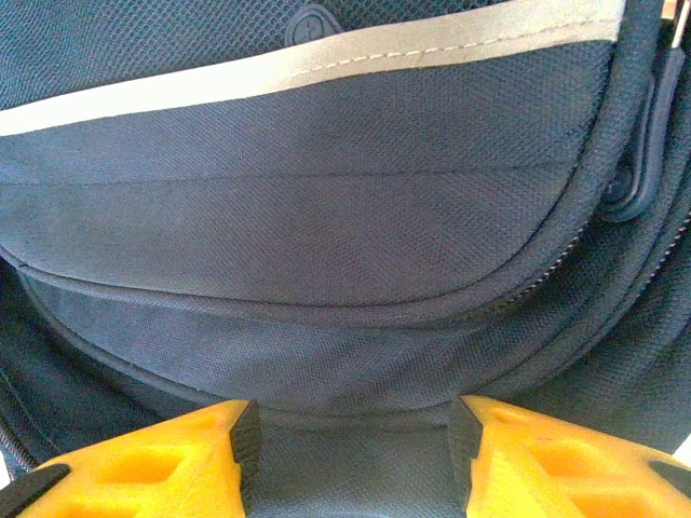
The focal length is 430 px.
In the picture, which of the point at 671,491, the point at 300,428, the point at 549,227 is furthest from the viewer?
the point at 300,428

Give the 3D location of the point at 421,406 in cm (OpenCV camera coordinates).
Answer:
(1.8, 3.4, 10.3)

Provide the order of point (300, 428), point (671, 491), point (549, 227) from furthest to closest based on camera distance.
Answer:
point (300, 428)
point (549, 227)
point (671, 491)

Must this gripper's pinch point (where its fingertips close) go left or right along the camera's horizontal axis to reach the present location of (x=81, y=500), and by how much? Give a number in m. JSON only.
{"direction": "left", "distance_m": 0.038}

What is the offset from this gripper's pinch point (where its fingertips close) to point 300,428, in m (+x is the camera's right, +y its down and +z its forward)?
(-0.014, 0.011, 0.023)

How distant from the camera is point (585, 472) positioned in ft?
0.225

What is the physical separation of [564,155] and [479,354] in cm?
4.5

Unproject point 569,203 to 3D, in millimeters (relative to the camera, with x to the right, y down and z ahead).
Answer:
(40, -11, 76)

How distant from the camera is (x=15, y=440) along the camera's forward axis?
133 millimetres

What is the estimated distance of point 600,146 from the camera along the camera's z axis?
7.3 cm

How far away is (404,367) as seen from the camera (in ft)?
0.332

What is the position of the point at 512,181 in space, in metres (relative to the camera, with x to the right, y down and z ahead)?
(0.031, -0.015, 0.078)

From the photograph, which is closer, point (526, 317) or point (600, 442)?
point (600, 442)

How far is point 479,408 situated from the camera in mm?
82

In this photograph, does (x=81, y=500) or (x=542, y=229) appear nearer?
(x=81, y=500)

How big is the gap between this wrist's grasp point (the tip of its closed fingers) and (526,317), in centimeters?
4.3

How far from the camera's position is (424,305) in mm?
89

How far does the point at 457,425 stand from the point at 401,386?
0.054 feet

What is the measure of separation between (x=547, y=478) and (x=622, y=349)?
4.5cm

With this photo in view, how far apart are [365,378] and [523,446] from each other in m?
0.045

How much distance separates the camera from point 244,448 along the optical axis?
8.7 centimetres

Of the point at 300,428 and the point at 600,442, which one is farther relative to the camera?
the point at 300,428

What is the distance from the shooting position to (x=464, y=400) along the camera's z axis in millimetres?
87

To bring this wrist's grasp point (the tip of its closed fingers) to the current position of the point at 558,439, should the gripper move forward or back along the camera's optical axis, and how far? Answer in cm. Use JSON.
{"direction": "back", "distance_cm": 2.3}

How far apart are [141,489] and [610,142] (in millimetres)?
92

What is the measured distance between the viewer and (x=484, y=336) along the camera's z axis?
0.310 ft

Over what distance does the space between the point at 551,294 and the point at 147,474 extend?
8.5 centimetres
